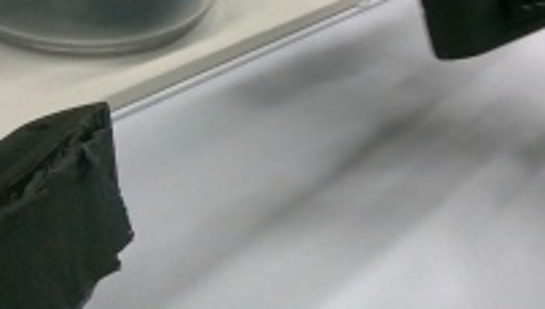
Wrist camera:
Along the camera's viewing axis, pixel [275, 205] is 23.4 centimetres out.
The distance from the camera to pixel [183, 63] comes out to 27.0 centimetres.
The segment joining pixel [323, 278] and pixel [535, 141] has a length of 14.6 centimetres.
The camera sees pixel [323, 278] at a depth of 21.4 centimetres.
